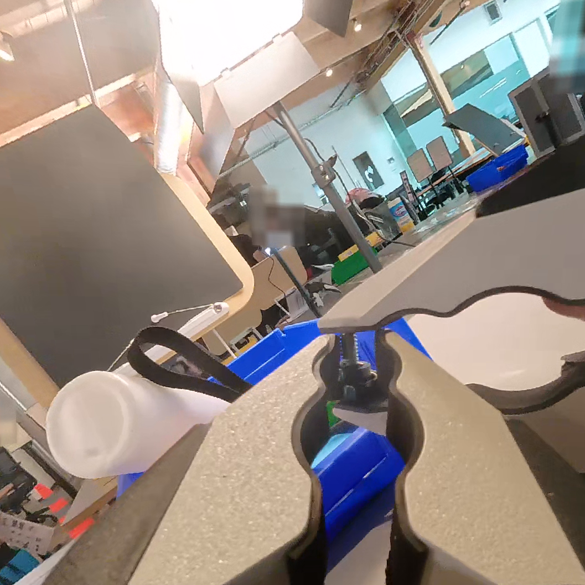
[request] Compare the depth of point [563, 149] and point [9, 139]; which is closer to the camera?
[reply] Point [563, 149]
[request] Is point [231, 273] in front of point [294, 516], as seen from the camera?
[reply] No
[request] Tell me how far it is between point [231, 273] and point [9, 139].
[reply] 476.1 cm
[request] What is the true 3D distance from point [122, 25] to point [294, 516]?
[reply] 502.3 cm
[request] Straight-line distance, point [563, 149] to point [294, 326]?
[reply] 40.4 cm
